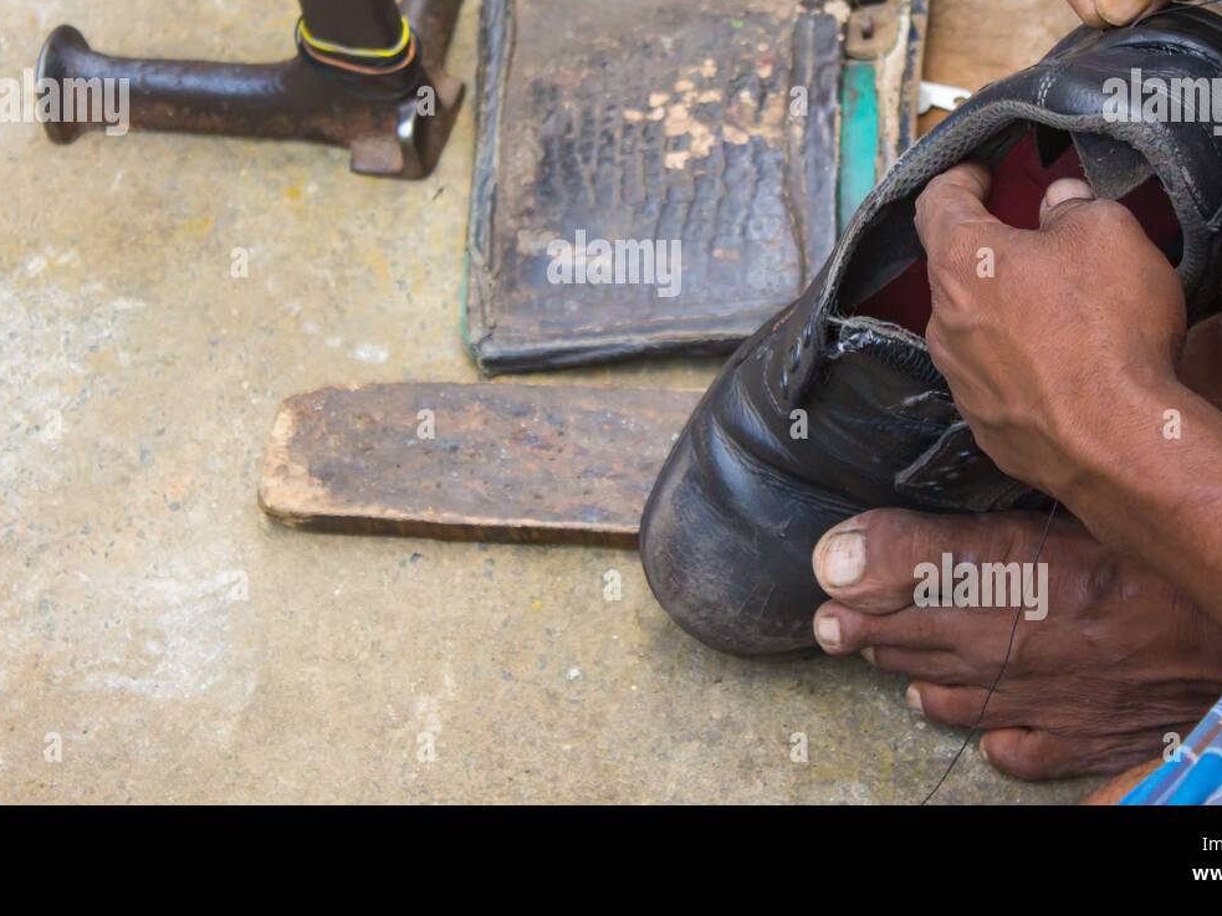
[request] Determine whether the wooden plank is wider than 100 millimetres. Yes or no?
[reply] no
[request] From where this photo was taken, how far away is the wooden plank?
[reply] It's 878 millimetres away.
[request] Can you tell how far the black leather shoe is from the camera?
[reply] Somewhere near 751 millimetres.
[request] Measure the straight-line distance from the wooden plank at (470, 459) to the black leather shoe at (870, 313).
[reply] Looks like 195 millimetres.
